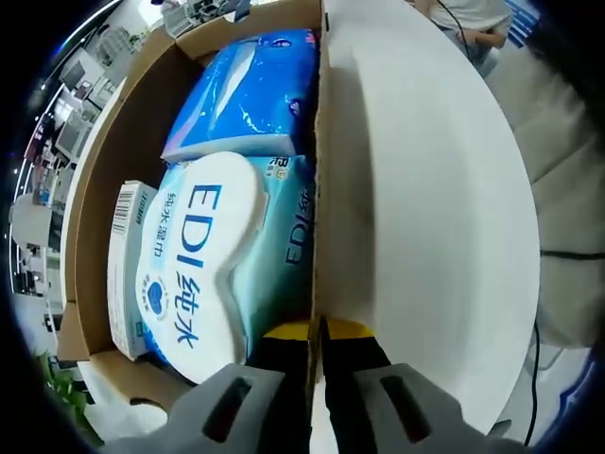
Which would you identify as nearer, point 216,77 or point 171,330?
point 171,330

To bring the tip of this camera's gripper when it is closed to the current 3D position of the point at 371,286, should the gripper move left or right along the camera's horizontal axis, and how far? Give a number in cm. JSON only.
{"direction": "right", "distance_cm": 4.0}

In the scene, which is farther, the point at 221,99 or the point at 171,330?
the point at 221,99

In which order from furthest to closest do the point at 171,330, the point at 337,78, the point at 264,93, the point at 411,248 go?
1. the point at 337,78
2. the point at 411,248
3. the point at 264,93
4. the point at 171,330

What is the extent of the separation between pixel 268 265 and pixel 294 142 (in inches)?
2.34

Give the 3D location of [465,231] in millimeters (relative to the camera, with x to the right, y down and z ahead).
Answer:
(113, 0, 118)

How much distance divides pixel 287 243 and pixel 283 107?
0.236ft

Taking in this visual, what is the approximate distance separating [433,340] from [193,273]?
0.152 metres

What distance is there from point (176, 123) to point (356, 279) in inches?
6.62

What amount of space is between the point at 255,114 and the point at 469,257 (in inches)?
6.65

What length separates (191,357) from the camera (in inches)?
2.52

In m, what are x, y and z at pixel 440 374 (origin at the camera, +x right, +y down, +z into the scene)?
(0.098, 0.110, 0.100)

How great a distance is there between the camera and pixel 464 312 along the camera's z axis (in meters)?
0.107

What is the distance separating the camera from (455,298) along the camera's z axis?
0.362 ft

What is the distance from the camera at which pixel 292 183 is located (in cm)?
8.9

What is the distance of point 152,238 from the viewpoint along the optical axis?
7.8cm

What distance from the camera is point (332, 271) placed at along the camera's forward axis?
0.125 meters

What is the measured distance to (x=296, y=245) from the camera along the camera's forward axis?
93 millimetres

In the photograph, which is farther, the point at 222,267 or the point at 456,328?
the point at 456,328

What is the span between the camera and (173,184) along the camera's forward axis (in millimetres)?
84

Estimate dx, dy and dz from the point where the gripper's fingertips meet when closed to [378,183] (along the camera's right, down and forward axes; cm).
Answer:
(4.8, -8.4, 0.8)

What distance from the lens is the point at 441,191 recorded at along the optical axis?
0.125m

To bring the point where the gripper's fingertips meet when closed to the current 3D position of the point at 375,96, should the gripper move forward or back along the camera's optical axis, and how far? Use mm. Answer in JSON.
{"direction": "forward", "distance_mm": 22}

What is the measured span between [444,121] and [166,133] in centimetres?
25.5

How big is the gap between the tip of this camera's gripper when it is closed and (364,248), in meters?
0.053

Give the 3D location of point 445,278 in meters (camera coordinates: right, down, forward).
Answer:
(0.092, 0.033, 0.114)

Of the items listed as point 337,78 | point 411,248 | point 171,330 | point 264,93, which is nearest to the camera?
point 171,330
